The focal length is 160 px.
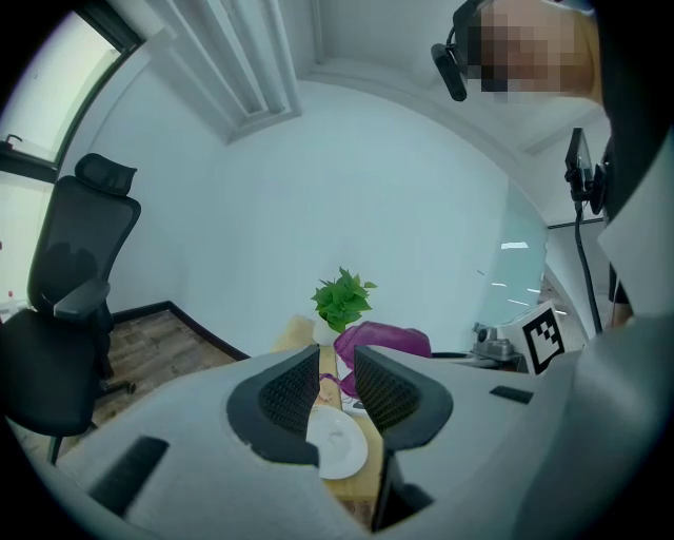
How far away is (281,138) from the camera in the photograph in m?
1.036

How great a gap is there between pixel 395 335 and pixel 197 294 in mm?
1578

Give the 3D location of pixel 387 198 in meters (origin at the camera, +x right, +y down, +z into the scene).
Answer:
(0.355, -0.475, 1.021)

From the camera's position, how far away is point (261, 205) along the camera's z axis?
41.62 inches

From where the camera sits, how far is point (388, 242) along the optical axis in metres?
1.031

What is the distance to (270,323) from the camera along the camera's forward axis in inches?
42.55

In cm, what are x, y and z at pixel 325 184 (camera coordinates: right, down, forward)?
(-6.7, -58.3, 103.5)

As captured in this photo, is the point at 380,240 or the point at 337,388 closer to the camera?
the point at 337,388

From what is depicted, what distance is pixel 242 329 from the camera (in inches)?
43.15

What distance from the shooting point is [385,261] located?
1.036 m

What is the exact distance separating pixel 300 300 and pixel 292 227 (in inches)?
19.81

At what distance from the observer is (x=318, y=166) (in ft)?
3.388

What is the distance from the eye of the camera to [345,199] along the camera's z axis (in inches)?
40.66

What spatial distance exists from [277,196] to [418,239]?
3.420ft

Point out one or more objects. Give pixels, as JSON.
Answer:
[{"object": "cloth", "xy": [384, 343]}, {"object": "plate", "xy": [340, 446]}]

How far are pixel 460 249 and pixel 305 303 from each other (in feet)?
3.958

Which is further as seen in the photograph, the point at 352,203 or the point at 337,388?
the point at 352,203
